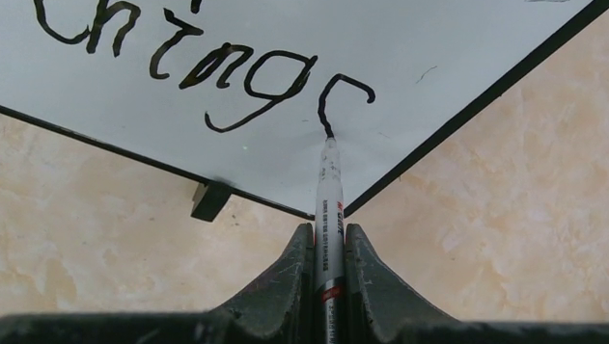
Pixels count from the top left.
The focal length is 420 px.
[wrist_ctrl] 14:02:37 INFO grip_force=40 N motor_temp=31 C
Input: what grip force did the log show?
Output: 40 N
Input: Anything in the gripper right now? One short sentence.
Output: Yes, it's holding a white marker with its tip on the board.
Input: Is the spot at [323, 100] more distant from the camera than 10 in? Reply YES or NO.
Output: NO.
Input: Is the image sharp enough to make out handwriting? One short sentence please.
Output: Yes, the handwriting is clear enough to make out.
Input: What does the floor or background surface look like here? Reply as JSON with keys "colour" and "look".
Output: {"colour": "beige-pink", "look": "mottled, stone-like"}
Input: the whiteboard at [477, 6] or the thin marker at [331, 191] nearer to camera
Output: The whiteboard.
